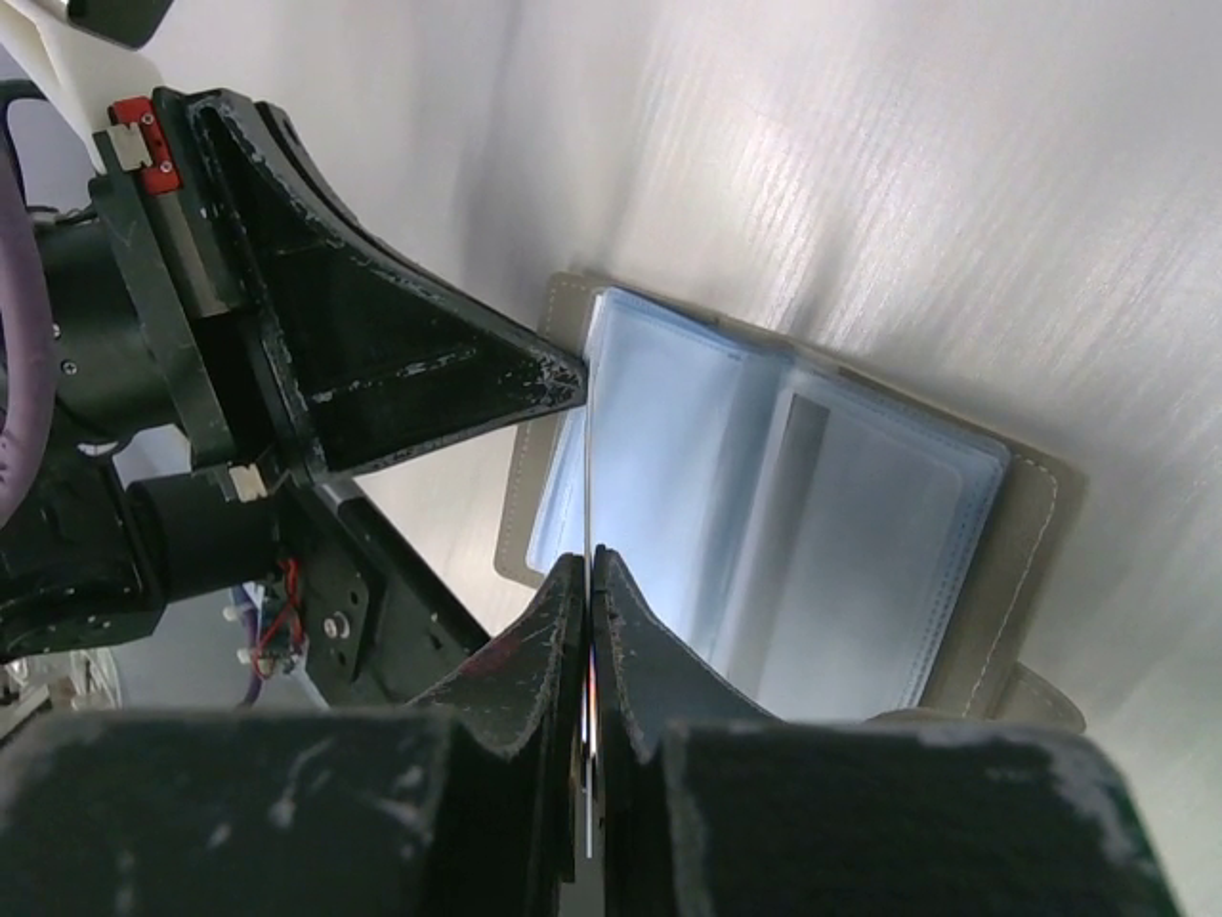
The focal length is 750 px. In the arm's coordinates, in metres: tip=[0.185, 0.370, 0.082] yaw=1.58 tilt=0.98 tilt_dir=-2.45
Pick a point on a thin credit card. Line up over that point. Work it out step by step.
Thin credit card: at (590, 449)
Spot straight below the gripper: (752, 515)
Offset right in the picture ~ -0.058 m
Offset up in the picture ~ 0.011 m
Picture right, in the arm's axes = (cos(yaw), sin(yaw)) = (cos(1.58), sin(1.58)) = (-0.009, 1.000)
Picture up, in the arm's axes = (-sin(yaw), cos(yaw)) = (-1.000, -0.009)
Move = offset right * picture right + offset up * picture up = -0.058 * (-0.009, 1.000) + 0.011 * (-1.000, -0.009) = (-0.010, -0.058) m
New position = tip + move = (0.185, 0.370) + (-0.010, -0.058) = (0.175, 0.312) m
Length of the move = sqrt((-0.010)**2 + (-0.058)**2) = 0.059 m
Lined up before moving (within 0.02 m)? 0.059 >= 0.02, so no
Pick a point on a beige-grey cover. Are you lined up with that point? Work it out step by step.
Beige-grey cover: at (821, 545)
Spot straight below the gripper: (752, 515)
Offset right in the picture ~ 0.019 m
Offset up in the picture ~ -0.004 m
Picture right, in the arm's axes = (cos(yaw), sin(yaw)) = (cos(1.58), sin(1.58)) = (-0.009, 1.000)
Picture up, in the arm's axes = (-sin(yaw), cos(yaw)) = (-1.000, -0.009)
Move = offset right * picture right + offset up * picture up = 0.019 * (-0.009, 1.000) + (-0.004) * (-1.000, -0.009) = (0.004, 0.019) m
New position = tip + move = (0.185, 0.370) + (0.004, 0.019) = (0.189, 0.389) m
Length of the move = sqrt(0.004**2 + 0.019**2) = 0.019 m
Lined up (within 0.02 m)? 0.019 < 0.02, so yes
